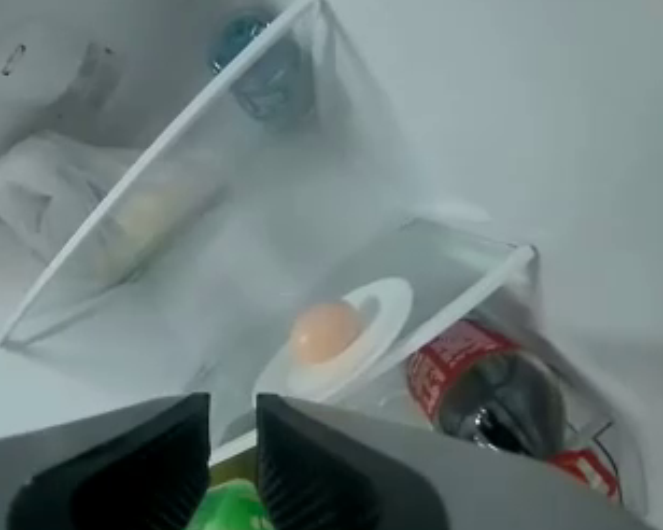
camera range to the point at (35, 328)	9.8 in
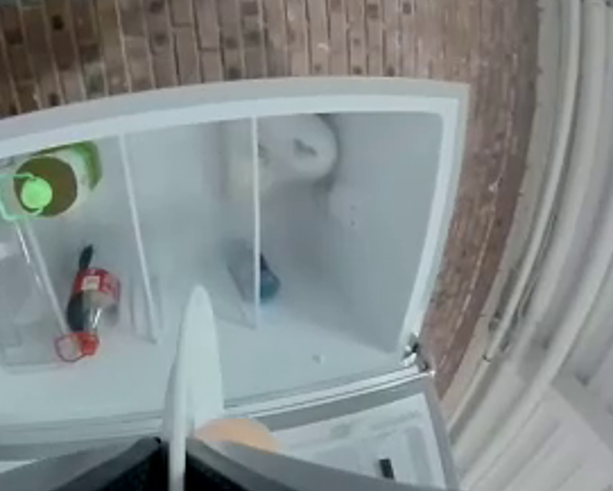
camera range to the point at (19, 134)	9.8 in
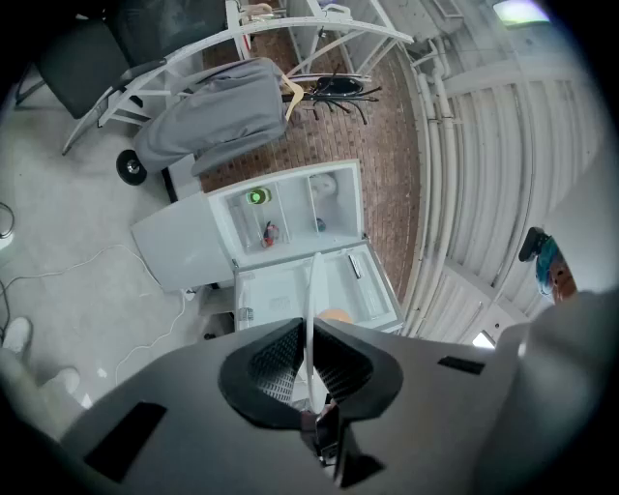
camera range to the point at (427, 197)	49.9 in
